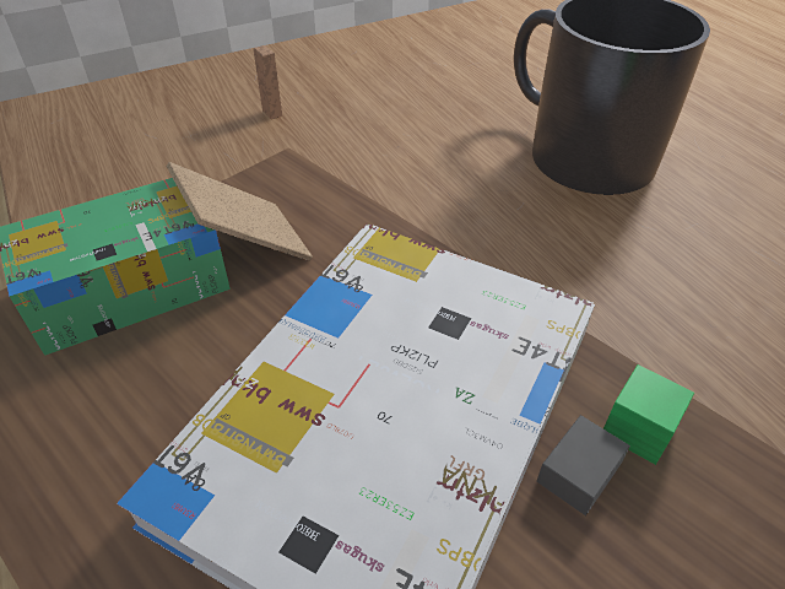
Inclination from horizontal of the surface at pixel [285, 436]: 0°
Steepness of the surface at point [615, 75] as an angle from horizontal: 90°
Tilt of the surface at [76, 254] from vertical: 90°
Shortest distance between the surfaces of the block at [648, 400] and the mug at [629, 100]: 17.8 centimeters
